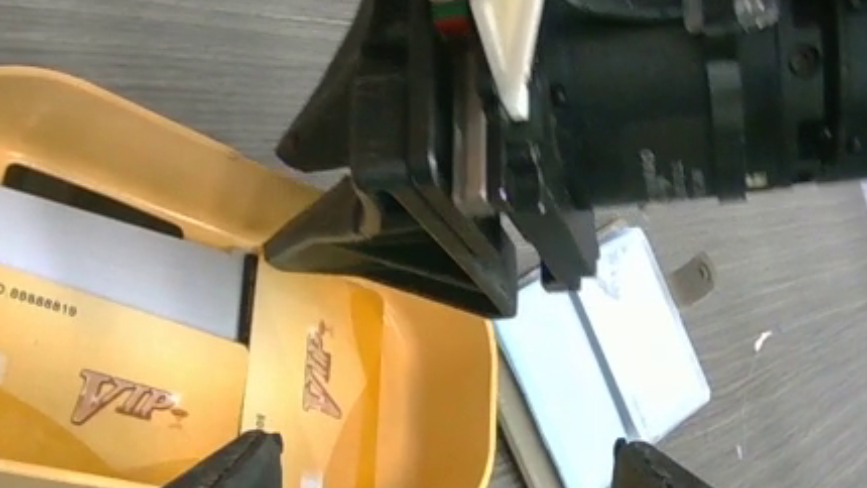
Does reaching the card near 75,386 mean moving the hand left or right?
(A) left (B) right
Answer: (A) left
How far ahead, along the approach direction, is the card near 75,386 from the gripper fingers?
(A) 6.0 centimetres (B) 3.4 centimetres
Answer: (A) 6.0 centimetres
